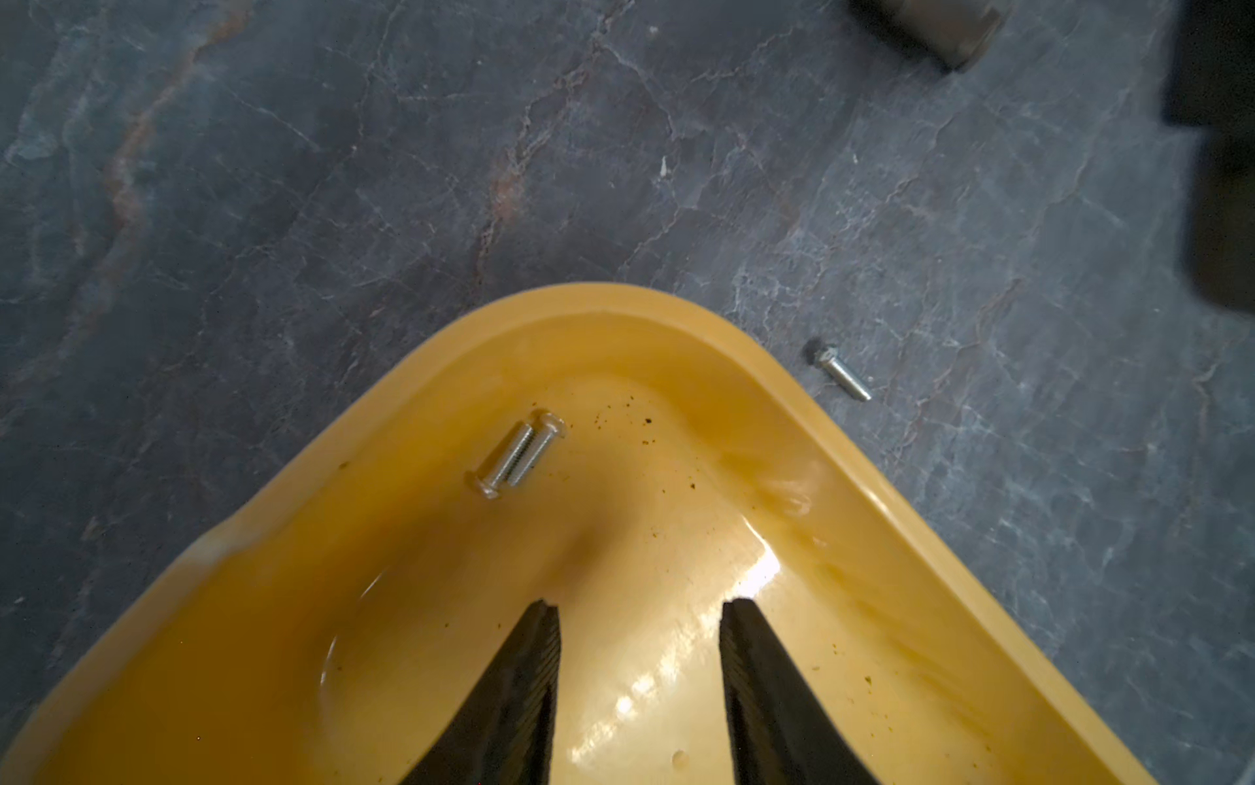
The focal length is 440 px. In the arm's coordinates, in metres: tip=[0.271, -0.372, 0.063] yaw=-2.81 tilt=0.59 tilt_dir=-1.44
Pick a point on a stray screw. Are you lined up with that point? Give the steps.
Stray screw: at (825, 358)
Where the gripper would land: (612, 567)
Offset right in the image ≈ 0.074 m
Offset up in the image ≈ 0.063 m
Image right, in the arm's axes = (cos(yaw), sin(yaw)) = (cos(-2.81), sin(-2.81)) = (-0.946, -0.326)
Image up, in the arm's axes = (-sin(yaw), cos(yaw)) = (0.326, -0.946)
Move = offset right · image right + offset up · image up = 0.074 · (-0.946, -0.326) + 0.063 · (0.326, -0.946) = (-0.049, -0.084) m
Target = tip + move = (0.271, -0.372) + (-0.049, -0.084) = (0.222, -0.456) m
Distance to move = √((-0.049)² + (-0.084)²) = 0.097 m
Lined up (within 0.02 m)? 0.097 ≥ 0.02, so no
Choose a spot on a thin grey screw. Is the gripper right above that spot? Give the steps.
Thin grey screw: at (551, 426)
Where the gripper would land: (612, 567)
Offset right in the image ≈ -0.020 m
Offset up in the image ≈ 0.042 m
Image right, in the arm's axes = (cos(yaw), sin(yaw)) = (cos(-2.81), sin(-2.81)) = (-0.946, -0.326)
Image up, in the arm's axes = (-sin(yaw), cos(yaw)) = (0.326, -0.946)
Move = offset right · image right + offset up · image up = -0.020 · (-0.946, -0.326) + 0.042 · (0.326, -0.946) = (0.033, -0.033) m
Target = tip + move = (0.271, -0.372) + (0.033, -0.033) = (0.304, -0.405) m
Distance to move = √(0.033² + (-0.033)²) = 0.047 m
Lined up (within 0.02 m)? 0.047 ≥ 0.02, so no
